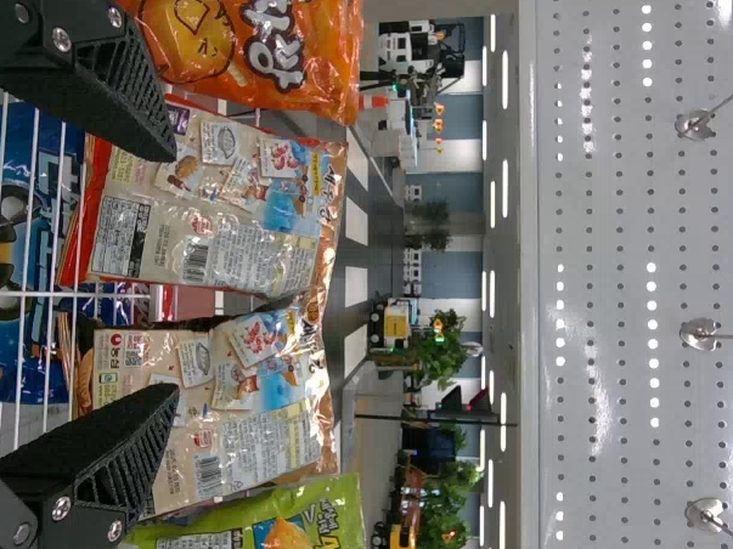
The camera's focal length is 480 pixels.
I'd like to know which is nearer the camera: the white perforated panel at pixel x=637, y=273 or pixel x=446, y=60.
The white perforated panel at pixel x=637, y=273.
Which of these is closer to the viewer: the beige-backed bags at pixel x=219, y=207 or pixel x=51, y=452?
Pixel x=51, y=452 is in front.
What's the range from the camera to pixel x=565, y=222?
Close to 413mm.
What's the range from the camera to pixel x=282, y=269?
Looks like 416mm.
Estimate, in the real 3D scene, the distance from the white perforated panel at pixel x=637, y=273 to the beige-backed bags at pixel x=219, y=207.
approx 358mm
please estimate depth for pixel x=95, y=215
It's roughly 362mm from the lens.
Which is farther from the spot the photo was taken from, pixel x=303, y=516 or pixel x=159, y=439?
Probably pixel x=303, y=516.
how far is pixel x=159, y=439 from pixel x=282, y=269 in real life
Estimated: 278mm.
